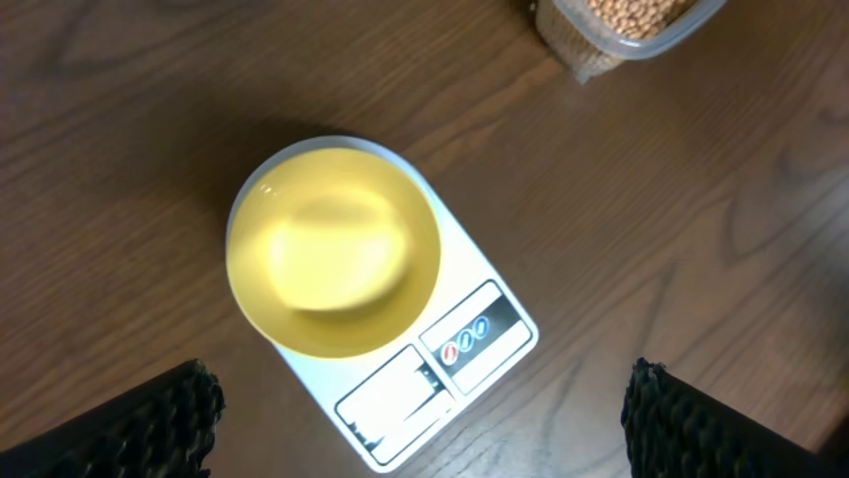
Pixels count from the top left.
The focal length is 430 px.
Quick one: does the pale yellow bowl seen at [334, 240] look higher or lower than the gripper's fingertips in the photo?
higher
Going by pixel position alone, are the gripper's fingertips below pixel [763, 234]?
yep
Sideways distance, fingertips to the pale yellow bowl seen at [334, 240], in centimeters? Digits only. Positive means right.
-6
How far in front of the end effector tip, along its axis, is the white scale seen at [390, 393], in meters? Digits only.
0.15
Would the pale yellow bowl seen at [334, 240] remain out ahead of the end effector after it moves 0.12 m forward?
yep
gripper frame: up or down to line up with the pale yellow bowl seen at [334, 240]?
down
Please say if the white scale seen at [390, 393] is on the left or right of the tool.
left
